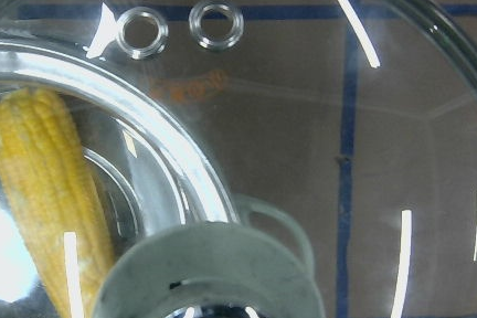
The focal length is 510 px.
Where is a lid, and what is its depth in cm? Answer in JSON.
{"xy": [225, 62], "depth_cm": 36.6}
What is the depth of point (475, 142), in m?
0.381
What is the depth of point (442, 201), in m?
0.387
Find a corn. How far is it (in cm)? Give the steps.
Location: (33, 147)
Edge pixels: (17, 225), (96, 193)
Size in pixels = √((96 - 17)² + (225 - 193)²) = 85 px
Actual size ≈ 4.8 cm
Distance = focal length × actual size / size in pixels = 510 × 4.8 / 85 = 28.8 cm
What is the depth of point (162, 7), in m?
0.359
